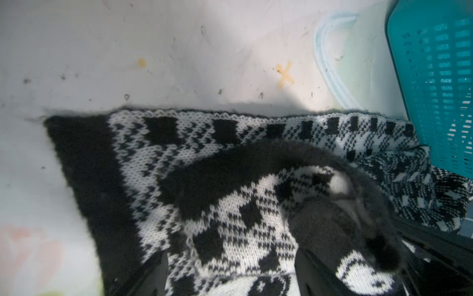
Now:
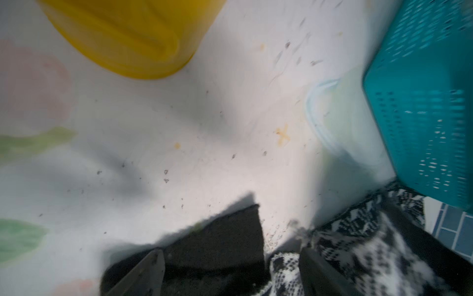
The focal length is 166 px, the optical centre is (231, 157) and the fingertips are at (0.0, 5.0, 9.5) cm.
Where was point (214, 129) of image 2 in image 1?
[193, 50]
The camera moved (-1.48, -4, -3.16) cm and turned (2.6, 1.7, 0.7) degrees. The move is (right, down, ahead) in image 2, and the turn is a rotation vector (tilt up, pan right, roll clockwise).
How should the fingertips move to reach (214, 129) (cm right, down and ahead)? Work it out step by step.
In image 1: (193, 50)
Lens distortion: small
With the camera's turn undone = (193, 50) rotated by (-2.6, -1.7, -0.7) degrees = (188, 60)
Shift in y = 60 − 129 = -69 px
Pixels from centre = 60 − 157 = -97 px
Depth = (focal length × move down − pixels from centre × move ahead) / shift = (166 × (-4) − (-97) × (-3.16)) / (-69) = (-664 − 306.52) / (-69) = -970.52 / (-69) = 14.1 cm
Right of the camera ≈ -1.5 cm
Down from the camera ≈ -2.2 cm
Offset = (right, down, depth) − fingertips = (-1.5, -2.2, 14.1) − (0.0, 5.0, 9.5) = (-1.5, -7.2, 4.6) cm
Is that point where the fingertips would close? no
